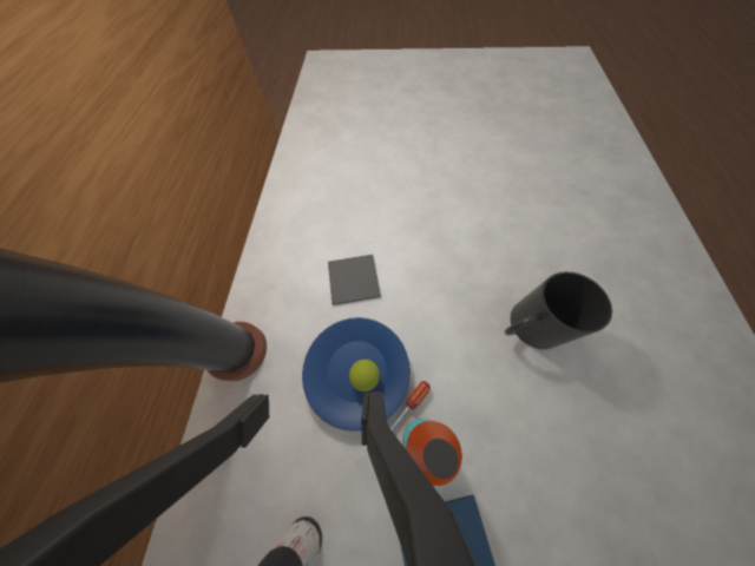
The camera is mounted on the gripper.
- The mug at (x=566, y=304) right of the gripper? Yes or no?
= Yes.
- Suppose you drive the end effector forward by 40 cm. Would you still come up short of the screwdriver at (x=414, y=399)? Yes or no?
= No.
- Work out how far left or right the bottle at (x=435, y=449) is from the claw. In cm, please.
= right 8.3
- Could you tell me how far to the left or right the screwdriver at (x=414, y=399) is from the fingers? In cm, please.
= right 8.0
